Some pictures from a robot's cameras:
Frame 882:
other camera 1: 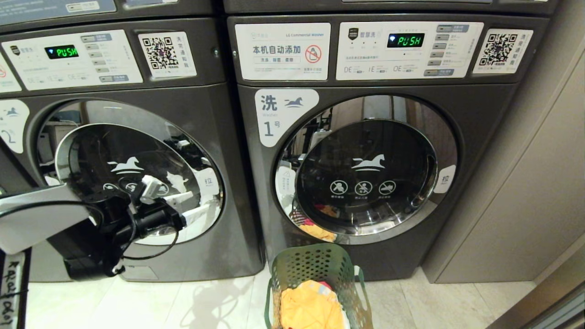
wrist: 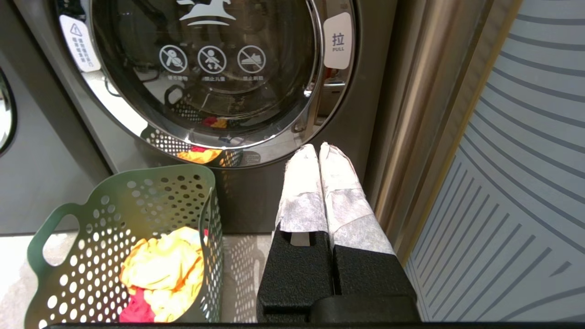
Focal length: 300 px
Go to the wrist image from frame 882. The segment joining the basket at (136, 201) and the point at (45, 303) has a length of 0.273 metres.
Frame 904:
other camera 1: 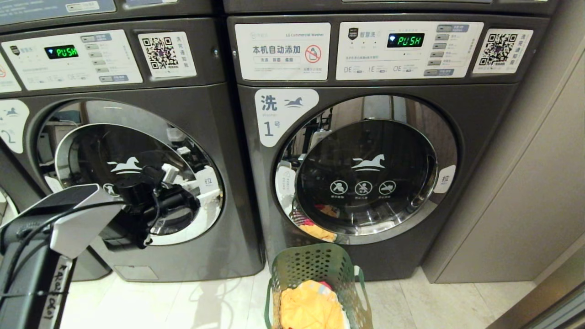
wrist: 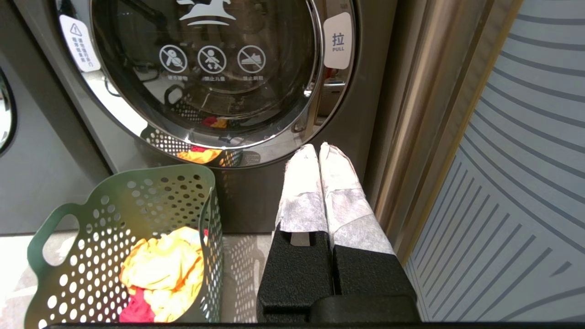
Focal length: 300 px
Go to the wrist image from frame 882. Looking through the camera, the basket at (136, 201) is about 0.705 metres away.
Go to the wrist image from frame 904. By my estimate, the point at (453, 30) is 0.450 metres from the camera.
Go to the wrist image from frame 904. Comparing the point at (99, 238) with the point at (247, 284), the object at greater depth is the point at (247, 284).
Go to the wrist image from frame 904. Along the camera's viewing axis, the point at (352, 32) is 0.491 metres out.
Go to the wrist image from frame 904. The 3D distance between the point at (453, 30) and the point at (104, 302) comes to 0.821 metres.
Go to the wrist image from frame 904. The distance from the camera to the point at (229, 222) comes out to 0.829 metres.
